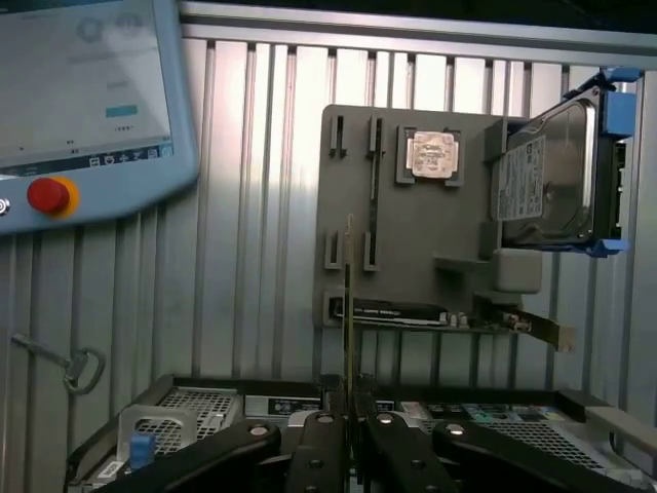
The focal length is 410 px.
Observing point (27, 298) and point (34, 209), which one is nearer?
point (34, 209)

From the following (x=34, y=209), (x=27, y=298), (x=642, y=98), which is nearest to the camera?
(x=34, y=209)

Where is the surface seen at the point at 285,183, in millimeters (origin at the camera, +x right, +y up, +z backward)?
(-41, 67, -396)

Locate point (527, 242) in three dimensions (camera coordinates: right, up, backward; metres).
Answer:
(0.162, 0.007, -0.326)

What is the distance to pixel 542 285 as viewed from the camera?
408 millimetres

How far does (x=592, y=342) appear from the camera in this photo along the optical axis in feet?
1.34

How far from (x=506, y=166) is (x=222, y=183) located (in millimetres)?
264

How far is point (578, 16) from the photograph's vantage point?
125.6cm

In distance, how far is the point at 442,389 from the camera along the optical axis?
392 millimetres

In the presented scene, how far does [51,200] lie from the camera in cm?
33.2

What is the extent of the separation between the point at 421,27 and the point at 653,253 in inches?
13.04

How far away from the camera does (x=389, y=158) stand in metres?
0.39

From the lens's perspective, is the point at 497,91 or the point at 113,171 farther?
the point at 497,91

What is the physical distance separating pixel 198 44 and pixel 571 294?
17.69 inches

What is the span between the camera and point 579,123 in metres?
0.26

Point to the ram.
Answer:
(351, 308)

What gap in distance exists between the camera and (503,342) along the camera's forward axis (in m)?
0.41

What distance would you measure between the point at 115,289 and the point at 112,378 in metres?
0.09
